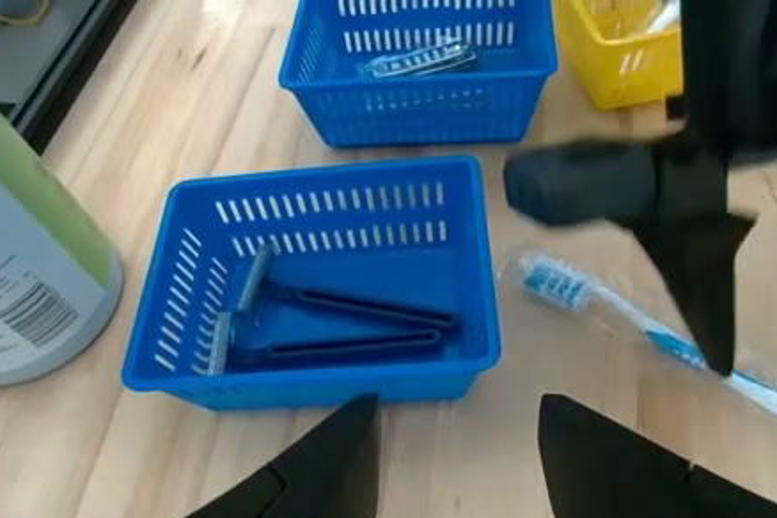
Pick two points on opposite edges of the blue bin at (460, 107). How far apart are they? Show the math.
True size ≈ 14.7 cm
Edges: (281, 73), (550, 73)
Apparent size = 550 - 281 = 269 px
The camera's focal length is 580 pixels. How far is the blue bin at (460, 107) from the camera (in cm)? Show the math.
Depth = focal length × true size / apparent size = 580 × 14.7 / 269 = 31.7 cm
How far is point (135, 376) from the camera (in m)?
0.231
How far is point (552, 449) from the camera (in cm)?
9.8
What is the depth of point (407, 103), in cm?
32.2
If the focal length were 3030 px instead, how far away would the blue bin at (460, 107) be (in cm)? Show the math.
Depth = focal length × true size / apparent size = 3030 × 14.7 / 269 = 165.6 cm
